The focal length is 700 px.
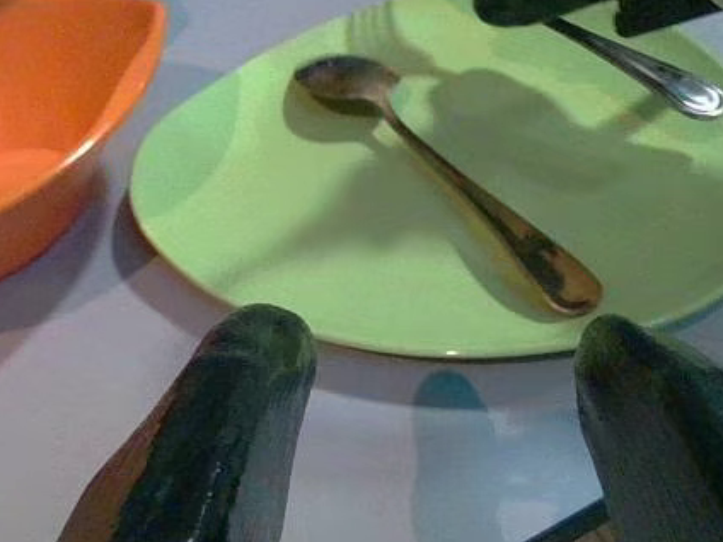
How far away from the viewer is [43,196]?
7.93 inches

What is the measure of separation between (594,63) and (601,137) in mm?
46

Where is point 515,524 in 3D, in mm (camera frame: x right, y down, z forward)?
(36, 59, 159)

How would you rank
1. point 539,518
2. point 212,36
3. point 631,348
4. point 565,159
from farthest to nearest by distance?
point 212,36 → point 565,159 → point 539,518 → point 631,348

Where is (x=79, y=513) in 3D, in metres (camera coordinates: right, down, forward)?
(-0.026, 0.022, 0.063)

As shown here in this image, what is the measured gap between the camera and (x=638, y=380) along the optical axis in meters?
0.080

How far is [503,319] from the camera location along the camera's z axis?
7.66 inches

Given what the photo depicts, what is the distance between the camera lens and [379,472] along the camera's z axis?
17.2 centimetres

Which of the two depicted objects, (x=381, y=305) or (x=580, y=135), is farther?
(x=580, y=135)

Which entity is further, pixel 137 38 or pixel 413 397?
pixel 137 38

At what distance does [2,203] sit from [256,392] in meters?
0.144

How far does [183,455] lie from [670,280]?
171 millimetres

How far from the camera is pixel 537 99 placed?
27.1 cm

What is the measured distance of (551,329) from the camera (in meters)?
0.189

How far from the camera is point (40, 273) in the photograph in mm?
244

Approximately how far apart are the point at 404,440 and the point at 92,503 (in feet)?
0.397

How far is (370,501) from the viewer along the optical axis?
0.167 meters

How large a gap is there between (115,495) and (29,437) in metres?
0.154

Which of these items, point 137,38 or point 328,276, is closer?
point 328,276

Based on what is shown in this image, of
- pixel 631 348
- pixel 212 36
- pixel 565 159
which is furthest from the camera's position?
pixel 212 36

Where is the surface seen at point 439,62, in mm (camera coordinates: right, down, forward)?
(33, -90, 297)

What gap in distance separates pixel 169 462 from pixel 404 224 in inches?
6.91

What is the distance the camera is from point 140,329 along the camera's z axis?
0.219m
